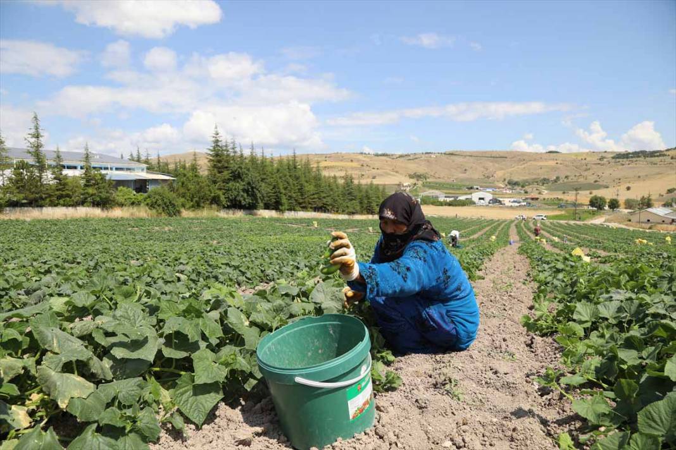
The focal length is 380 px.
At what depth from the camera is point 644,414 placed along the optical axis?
1703 mm

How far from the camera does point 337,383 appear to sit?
2176mm

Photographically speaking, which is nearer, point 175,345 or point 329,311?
point 175,345

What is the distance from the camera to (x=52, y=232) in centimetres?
1884

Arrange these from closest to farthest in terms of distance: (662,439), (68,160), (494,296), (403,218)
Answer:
1. (662,439)
2. (403,218)
3. (494,296)
4. (68,160)

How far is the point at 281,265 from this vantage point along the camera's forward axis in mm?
9180

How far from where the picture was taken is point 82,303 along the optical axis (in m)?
2.78

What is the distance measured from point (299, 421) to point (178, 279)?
4.77m

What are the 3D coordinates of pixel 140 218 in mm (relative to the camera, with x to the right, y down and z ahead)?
(-17128, -577, 32719)

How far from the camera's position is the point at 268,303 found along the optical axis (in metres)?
3.37

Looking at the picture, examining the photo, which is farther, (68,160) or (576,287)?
(68,160)

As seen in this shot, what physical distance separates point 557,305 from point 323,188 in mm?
56518

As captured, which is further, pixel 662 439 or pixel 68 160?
pixel 68 160

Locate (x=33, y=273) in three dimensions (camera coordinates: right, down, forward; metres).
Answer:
(-5.06, 0.81, 6.27)

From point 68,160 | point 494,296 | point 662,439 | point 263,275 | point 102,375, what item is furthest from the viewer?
point 68,160

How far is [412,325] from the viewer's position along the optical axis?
3451mm

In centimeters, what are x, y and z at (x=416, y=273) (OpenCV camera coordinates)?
(60, 37, 288)

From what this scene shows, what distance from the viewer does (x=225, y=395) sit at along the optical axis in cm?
276

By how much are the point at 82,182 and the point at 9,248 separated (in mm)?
31574

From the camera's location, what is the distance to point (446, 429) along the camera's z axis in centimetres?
247

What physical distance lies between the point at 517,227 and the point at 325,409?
171 ft

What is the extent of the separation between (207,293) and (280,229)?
82.2ft

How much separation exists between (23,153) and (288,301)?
220ft
